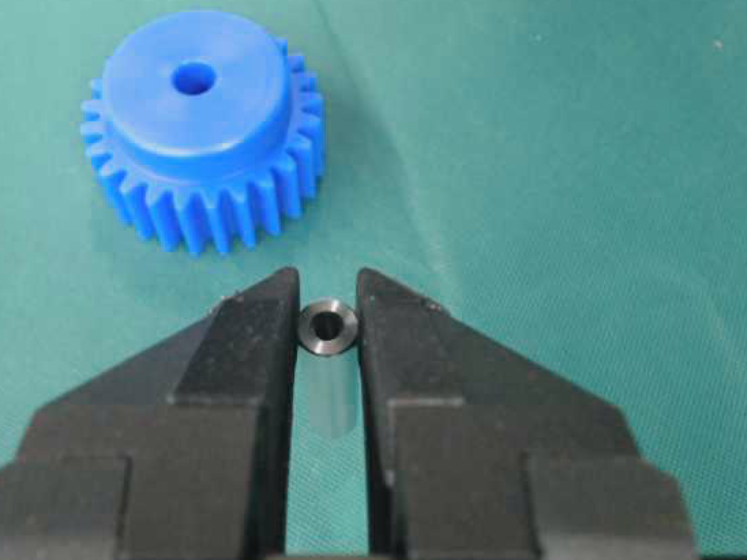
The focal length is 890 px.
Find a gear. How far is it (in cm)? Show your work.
Position in the image: (202, 128)
Edges: (100, 181), (315, 82)
Size in pixels = √((315 - 100)² + (181 - 82)²) = 237 px
True size ≈ 7.7 cm
Distance from the camera = focal length · true size / size in pixels = 890 · 7.7 / 237 = 28.9 cm
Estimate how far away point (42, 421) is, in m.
0.09
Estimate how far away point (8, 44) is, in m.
0.34
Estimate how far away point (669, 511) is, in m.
0.08
